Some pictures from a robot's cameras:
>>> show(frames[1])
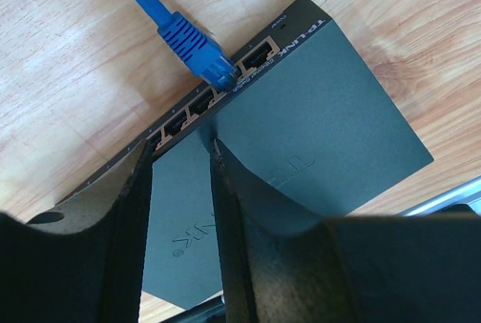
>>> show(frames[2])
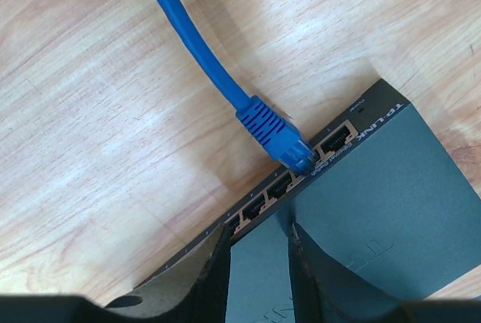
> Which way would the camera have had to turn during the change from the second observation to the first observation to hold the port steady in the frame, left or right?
Left
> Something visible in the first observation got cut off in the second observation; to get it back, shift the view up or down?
Down
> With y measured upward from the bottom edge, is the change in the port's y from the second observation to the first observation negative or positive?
Positive
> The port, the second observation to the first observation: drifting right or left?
Left
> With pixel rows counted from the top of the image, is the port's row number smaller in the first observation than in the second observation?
Yes
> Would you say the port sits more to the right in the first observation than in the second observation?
No
